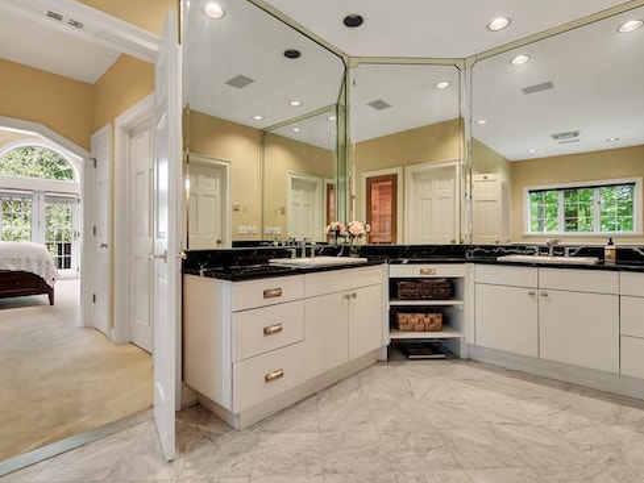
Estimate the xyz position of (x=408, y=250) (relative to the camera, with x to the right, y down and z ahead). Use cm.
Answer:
(81, 8, 325)

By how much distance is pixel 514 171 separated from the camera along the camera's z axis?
9.68 feet

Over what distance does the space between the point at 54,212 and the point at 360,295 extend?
8.14 meters

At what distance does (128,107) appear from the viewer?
3.09m

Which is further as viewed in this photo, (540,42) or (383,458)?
(540,42)

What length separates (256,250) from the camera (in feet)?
8.12

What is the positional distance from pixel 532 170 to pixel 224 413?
9.49ft

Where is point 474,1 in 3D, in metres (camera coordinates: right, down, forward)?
(1.07, -1.69, 2.38)

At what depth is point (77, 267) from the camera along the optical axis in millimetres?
7804

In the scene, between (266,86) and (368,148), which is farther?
(368,148)

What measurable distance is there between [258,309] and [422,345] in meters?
1.91

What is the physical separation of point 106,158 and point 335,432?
335 cm

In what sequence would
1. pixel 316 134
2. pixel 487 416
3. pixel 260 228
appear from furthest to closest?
pixel 316 134 → pixel 260 228 → pixel 487 416

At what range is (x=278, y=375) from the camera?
190 cm

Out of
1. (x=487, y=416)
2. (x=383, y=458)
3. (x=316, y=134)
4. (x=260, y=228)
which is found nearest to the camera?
(x=383, y=458)

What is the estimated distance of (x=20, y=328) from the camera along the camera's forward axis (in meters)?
3.67

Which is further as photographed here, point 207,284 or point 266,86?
point 266,86

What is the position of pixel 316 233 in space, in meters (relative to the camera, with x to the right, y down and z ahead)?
(-0.05, -0.07, 3.03)

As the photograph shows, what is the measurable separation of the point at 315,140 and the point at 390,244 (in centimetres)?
119

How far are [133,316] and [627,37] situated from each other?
4604mm

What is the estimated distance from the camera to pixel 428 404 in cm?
209

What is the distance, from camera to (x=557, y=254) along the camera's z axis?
109 inches

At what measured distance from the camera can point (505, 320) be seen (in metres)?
2.61
